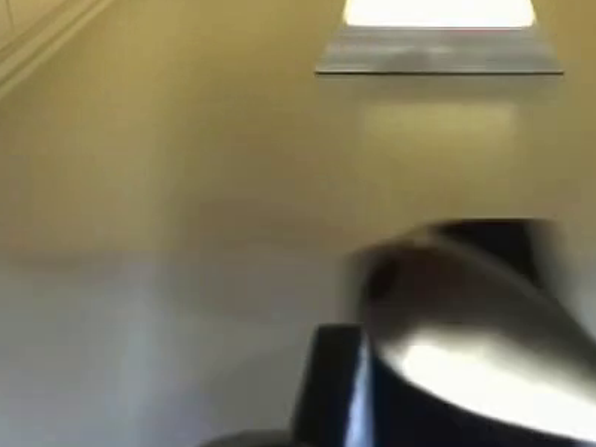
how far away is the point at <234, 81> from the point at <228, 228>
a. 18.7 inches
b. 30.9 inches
b
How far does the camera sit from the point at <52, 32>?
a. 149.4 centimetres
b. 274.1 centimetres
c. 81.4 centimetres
b
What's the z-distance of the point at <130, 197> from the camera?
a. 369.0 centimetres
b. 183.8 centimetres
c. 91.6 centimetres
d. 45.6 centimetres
b
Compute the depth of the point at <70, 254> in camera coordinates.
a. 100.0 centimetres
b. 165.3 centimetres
b
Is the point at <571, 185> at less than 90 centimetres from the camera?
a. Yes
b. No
b
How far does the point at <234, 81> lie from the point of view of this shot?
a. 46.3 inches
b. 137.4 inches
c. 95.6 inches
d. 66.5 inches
c
